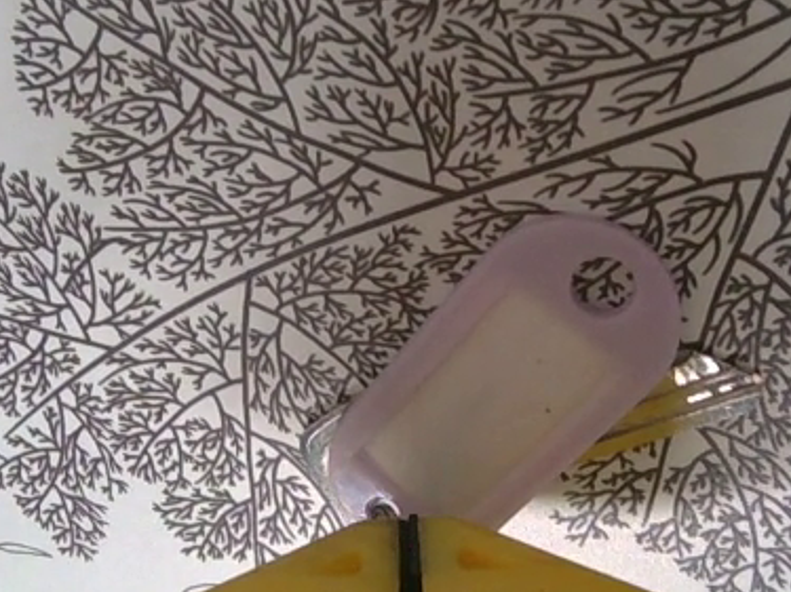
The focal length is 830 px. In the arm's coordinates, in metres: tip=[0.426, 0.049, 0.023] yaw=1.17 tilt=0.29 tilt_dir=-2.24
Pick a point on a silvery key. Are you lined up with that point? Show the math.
Silvery key: at (697, 390)
Where the gripper would land: (424, 517)
Gap right in the picture ≈ 0.029 m
Gap up in the picture ≈ 0.021 m
Picture right, in the arm's axes = (cos(yaw), sin(yaw)) = (cos(1.17), sin(1.17)) = (0.390, 0.921)
Picture up, in the arm's axes = (-sin(yaw), cos(yaw)) = (-0.921, 0.390)
Move = gap right · picture right + gap up · picture up = 0.029 · (0.390, 0.921) + 0.021 · (-0.921, 0.390) = (-0.008, 0.035) m
New position = tip + move = (0.426, 0.049) + (-0.008, 0.035) = (0.418, 0.084) m
Length of the move = √((-0.008)² + 0.035²) = 0.036 m
Lined up (within 0.02 m)? 0.036 ≥ 0.02, so no
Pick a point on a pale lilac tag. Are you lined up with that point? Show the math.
Pale lilac tag: at (507, 382)
Where the gripper would land: (424, 517)
Gap right in the picture ≈ 0.009 m
Gap up in the picture ≈ 0.020 m
Picture right, in the arm's axes = (cos(yaw), sin(yaw)) = (cos(1.17), sin(1.17)) = (0.390, 0.921)
Picture up, in the arm's axes = (-sin(yaw), cos(yaw)) = (-0.921, 0.390)
Move = gap right · picture right + gap up · picture up = 0.009 · (0.390, 0.921) + 0.020 · (-0.921, 0.390) = (-0.015, 0.016) m
New position = tip + move = (0.426, 0.049) + (-0.015, 0.016) = (0.411, 0.065) m
Length of the move = √((-0.015)² + 0.016²) = 0.022 m
Lined up (within 0.02 m)? 0.022 ≥ 0.02, so no
